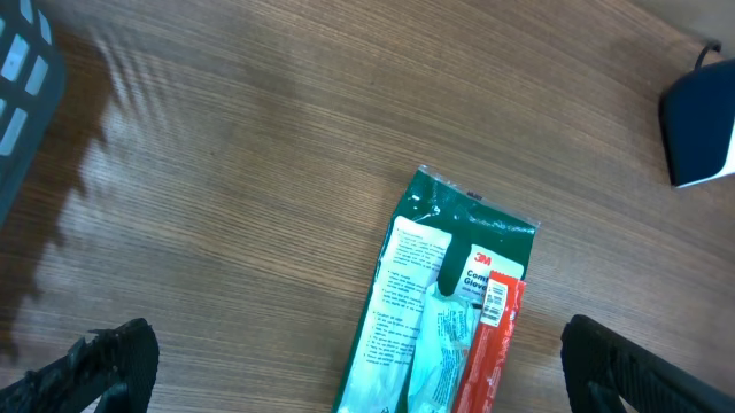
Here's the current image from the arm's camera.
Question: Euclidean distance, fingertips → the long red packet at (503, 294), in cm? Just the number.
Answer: 25.8

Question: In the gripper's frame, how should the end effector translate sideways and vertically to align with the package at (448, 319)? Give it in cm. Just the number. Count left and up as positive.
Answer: [-6.3, -13.6]

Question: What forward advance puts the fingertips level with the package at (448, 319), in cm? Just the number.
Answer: 15.4

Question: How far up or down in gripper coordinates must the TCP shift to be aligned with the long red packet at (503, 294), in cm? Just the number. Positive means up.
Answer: -13.6

